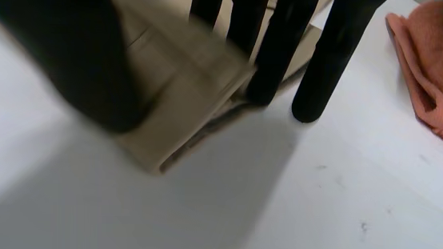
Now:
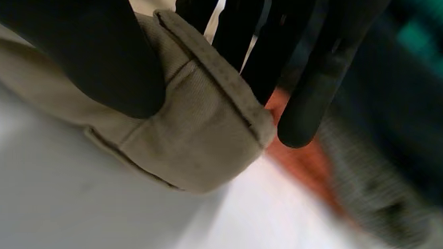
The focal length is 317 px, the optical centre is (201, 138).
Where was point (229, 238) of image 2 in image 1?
out of view
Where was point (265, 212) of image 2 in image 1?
out of view
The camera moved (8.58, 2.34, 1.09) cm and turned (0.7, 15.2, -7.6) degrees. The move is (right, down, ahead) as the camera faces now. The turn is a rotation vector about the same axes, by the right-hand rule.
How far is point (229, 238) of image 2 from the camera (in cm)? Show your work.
Same point in image 1: out of view, so can't triangulate
Depth ≈ 19.9 cm
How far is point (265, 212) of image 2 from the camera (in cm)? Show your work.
Same point in image 1: out of view, so can't triangulate
Depth ≈ 23.2 cm
